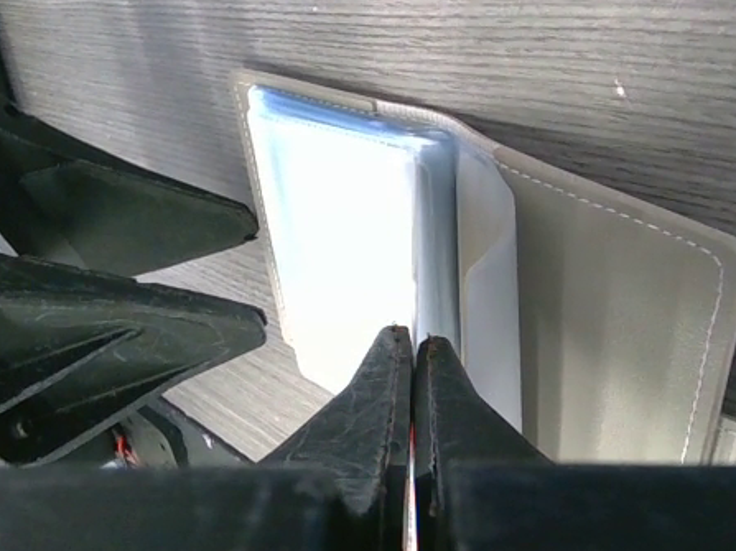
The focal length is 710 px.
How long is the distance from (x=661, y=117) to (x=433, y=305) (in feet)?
0.219

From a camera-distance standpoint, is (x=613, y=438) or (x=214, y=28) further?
(x=214, y=28)

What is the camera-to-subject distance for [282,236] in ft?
0.713

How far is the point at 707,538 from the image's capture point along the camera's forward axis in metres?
0.031

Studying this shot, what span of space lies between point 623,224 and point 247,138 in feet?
0.437

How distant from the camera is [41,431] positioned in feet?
0.687

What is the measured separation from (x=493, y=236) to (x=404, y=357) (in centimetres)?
4.7

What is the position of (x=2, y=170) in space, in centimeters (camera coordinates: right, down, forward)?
(-11.0, -3.2, 22.5)

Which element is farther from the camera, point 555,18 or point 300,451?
point 555,18

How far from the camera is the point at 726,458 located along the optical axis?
0.503 ft

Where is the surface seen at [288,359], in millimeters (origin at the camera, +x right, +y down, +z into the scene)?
(-31, 33, 288)

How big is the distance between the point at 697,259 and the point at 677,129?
1.02 inches

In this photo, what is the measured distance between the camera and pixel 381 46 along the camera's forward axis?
0.572ft

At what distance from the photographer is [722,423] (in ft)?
0.492

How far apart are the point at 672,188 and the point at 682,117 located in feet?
0.047

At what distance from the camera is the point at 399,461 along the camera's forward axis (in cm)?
8.2

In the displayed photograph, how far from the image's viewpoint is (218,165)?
0.259 meters

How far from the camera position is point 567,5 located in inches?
5.27

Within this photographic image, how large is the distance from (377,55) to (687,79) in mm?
79

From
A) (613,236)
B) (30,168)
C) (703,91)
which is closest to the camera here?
(703,91)

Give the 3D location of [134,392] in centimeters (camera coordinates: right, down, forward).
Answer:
(-6.7, 3.4, 21.2)

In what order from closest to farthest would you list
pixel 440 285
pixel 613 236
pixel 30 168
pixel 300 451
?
1. pixel 300 451
2. pixel 613 236
3. pixel 440 285
4. pixel 30 168

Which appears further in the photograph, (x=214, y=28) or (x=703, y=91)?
(x=214, y=28)
